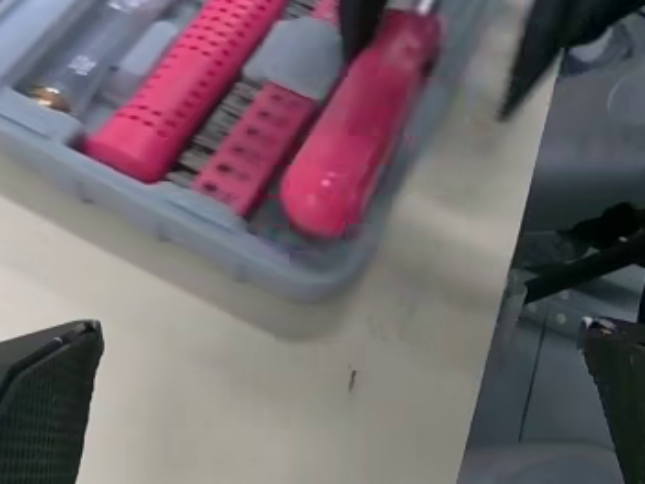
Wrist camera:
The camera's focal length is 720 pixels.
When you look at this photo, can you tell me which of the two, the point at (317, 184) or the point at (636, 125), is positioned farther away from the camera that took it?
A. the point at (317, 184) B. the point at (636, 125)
B.
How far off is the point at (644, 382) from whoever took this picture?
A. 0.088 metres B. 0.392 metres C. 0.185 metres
A.
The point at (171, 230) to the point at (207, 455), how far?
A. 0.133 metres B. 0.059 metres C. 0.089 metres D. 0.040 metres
B.
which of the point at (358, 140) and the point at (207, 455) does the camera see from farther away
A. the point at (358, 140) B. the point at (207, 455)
A.
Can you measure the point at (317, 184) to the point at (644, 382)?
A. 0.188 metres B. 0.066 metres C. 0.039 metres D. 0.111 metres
D.
